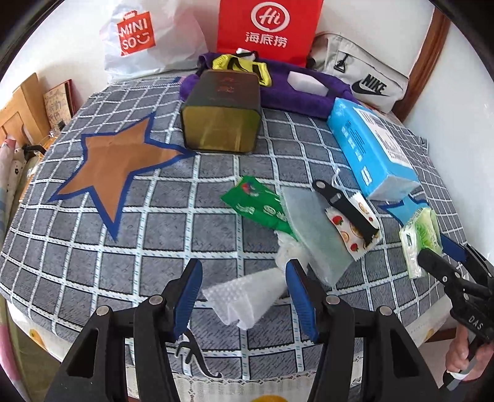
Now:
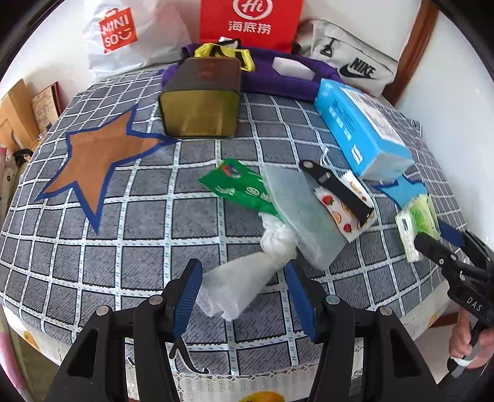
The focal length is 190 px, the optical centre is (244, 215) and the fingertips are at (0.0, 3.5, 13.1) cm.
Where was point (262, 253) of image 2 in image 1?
[276, 268]
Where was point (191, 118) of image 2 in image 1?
[211, 132]
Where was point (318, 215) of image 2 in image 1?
[328, 234]
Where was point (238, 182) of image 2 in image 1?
[256, 200]
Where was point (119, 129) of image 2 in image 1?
[137, 136]
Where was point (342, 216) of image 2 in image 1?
[350, 236]
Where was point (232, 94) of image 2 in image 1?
[252, 113]
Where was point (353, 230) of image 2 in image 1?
[359, 249]
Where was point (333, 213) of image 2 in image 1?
[342, 233]
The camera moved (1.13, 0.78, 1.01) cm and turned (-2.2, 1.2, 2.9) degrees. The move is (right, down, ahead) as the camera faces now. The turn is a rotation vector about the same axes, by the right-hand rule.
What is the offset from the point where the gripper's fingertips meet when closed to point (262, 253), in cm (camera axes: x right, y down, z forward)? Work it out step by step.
In image 1: (276, 268)
Lens distortion: too large to triangulate
Estimated depth ≈ 13.3 cm
Right of the camera = (x − centre x) × depth ÷ focal length = (262 − 244) × 13.3 ÷ 190 = 1.3 cm
Down from the camera = (y − centre y) × depth ÷ focal length = (253 − 215) × 13.3 ÷ 190 = 2.7 cm
Offset = (right, down, depth) − fingertips = (1.3, 2.7, 13.3) − (0.0, 3.5, 13.1) = (1.3, -0.8, 0.2) cm
Would closing now pinch that exact spot? yes
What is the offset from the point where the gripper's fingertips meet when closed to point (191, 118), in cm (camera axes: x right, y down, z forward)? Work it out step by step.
In image 1: (211, 132)
Lens distortion: too large to triangulate
Estimated depth ≈ 17.0 cm
Right of the camera ≈ -5.3 cm
Down from the camera ≈ -9.8 cm
Offset = (right, down, depth) − fingertips = (-5.3, -9.8, 17.0) − (0.0, 3.5, 13.1) = (-5.3, -13.3, 3.9) cm
Would closing now pinch that exact spot? no
